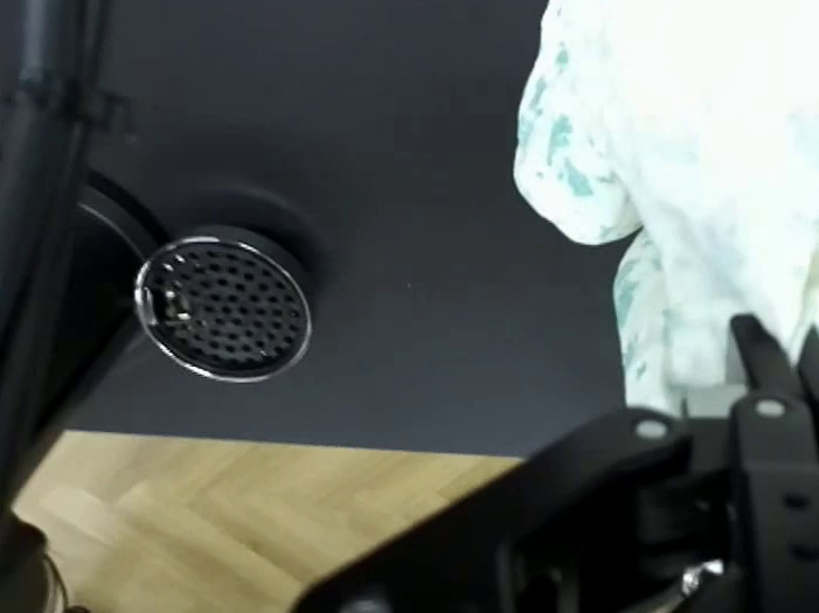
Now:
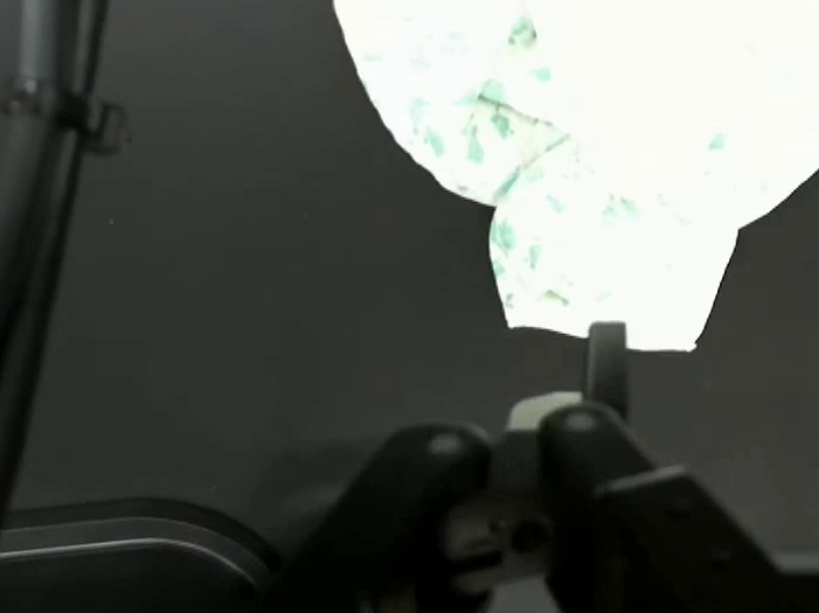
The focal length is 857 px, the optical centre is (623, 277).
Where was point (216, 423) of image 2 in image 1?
[109, 84]
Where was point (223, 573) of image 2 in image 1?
[106, 239]
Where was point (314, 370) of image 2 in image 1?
[212, 44]
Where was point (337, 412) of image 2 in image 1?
[232, 94]
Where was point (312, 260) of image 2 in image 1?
out of view
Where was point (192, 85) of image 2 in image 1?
out of view
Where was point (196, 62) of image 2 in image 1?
out of view
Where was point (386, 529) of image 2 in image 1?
on the gripper
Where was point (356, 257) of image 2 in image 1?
out of view
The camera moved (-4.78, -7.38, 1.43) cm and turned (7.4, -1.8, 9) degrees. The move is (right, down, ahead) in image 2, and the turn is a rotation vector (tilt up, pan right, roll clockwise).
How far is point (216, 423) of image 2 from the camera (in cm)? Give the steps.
Match in image 1: (109, 84)
Lens distortion: small
With the camera's turn undone = (109, 84) rotated by (-7.4, 1.8, -9) degrees = (137, 277)
Parallax in y = 277 − 423 = -146 px
Pixels from centre = 277 − 277 = 0 px
Depth = (focal length × move down − pixels from centre × move ahead) / parallax = (857 × (-7.38) − 0 × 1.43) / (-146) = (-6324.66 − 0) / (-146) = -6324.66 / (-146) = 43.3 cm
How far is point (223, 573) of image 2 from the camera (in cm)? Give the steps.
Match in image 1: (106, 239)
Lens distortion: small
With the camera's turn undone = (106, 239) rotated by (-7.4, 1.8, -9) degrees = (147, 428)
Parallax in y = 428 − 573 = -145 px
Pixels from centre = 428 − 277 = 151 px
Depth = (focal length × move down − pixels from centre × move ahead) / parallax = (857 × (-7.38) − 151 × 1.43) / (-145) = (-6324.66 − 215.93) / (-145) = -6540.59 / (-145) = 45.1 cm
